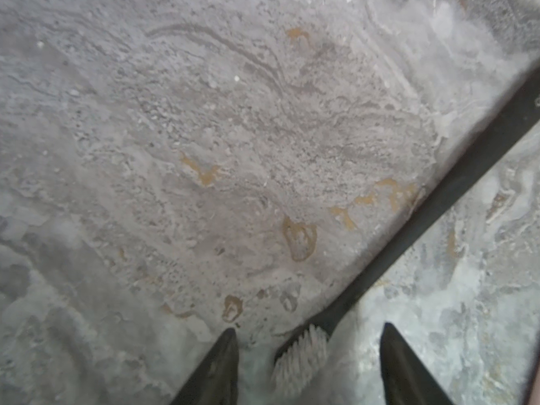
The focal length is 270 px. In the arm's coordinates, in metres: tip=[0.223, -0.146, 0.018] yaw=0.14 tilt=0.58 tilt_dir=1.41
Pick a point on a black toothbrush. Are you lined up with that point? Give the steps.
Black toothbrush: pixel (301, 356)
Where the gripper would land: (309, 336)
Offset right in the picture: about -0.004 m
Offset up in the picture: about -0.005 m
Picture right, in the arm's axes = (cos(yaw), sin(yaw)) = (cos(0.14), sin(0.14)) = (0.990, 0.140)
Picture up, in the arm's axes = (-sin(yaw), cos(yaw)) = (-0.140, 0.990)
Move = offset right * picture right + offset up * picture up = -0.004 * (0.990, 0.140) + (-0.005) * (-0.140, 0.990) = (-0.003, -0.006) m
New position = tip + move = (0.223, -0.146) + (-0.003, -0.006) = (0.220, -0.152) m
Length of the move = sqrt((-0.003)^2 + (-0.006)^2) = 0.007 m
Lined up (within 0.02 m)? 0.007 < 0.02, so yes
